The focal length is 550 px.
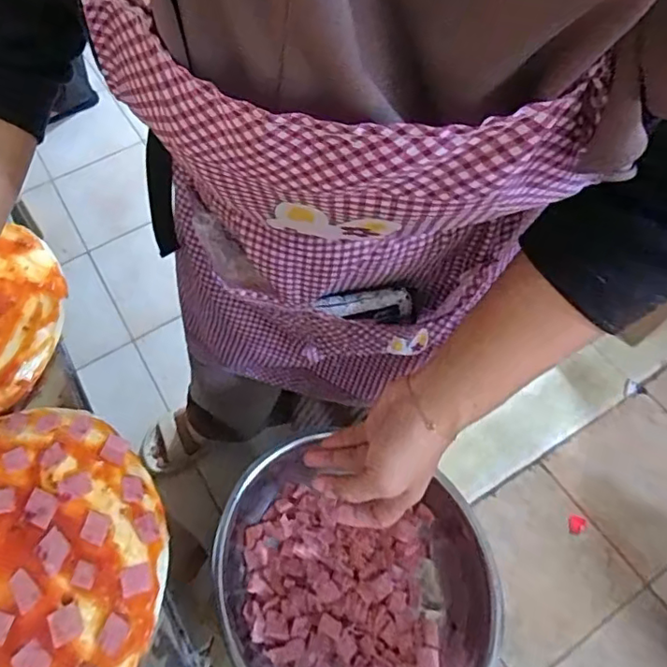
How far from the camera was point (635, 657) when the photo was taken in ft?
3.905

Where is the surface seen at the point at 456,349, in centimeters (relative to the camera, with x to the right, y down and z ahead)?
(8.0, 0.6, 41.7)

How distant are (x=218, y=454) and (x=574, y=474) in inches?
28.33

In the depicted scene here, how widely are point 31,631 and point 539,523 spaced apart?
1071mm

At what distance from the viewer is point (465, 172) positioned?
215 millimetres

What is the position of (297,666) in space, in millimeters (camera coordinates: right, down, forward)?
(-45, 312, 609)

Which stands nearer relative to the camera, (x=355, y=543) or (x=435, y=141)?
(x=435, y=141)

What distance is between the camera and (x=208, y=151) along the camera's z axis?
0.736 feet

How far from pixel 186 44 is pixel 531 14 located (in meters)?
0.111

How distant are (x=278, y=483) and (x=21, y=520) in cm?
33.5

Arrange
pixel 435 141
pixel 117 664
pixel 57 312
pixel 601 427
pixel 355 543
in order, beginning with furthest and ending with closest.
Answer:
pixel 601 427
pixel 355 543
pixel 57 312
pixel 117 664
pixel 435 141

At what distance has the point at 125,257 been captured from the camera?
1371 millimetres

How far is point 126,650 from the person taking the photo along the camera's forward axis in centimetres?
35.3

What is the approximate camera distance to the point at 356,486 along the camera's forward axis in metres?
0.434

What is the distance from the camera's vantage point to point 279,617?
1.999 feet

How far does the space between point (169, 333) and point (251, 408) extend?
376 millimetres

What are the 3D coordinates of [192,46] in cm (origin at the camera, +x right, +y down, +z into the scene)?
(-5.1, -10.4, 17.9)

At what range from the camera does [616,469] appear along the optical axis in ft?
4.432

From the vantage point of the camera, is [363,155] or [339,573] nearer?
[363,155]

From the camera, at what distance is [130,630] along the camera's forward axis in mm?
356

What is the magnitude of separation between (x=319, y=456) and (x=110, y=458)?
185mm

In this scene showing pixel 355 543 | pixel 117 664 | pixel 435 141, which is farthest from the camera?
pixel 355 543

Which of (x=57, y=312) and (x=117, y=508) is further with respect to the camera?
(x=57, y=312)
